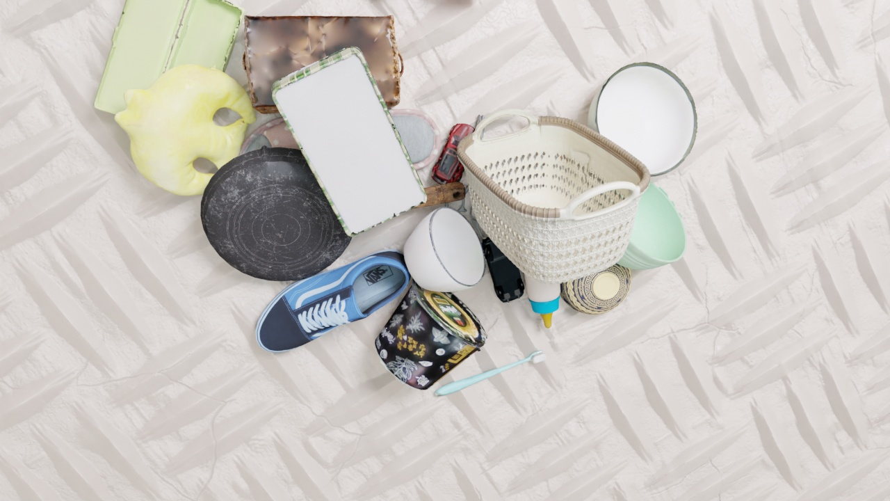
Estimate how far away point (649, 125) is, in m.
0.845
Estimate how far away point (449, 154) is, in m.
0.864
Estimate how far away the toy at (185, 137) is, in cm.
79.4
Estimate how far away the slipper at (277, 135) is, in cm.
85.4
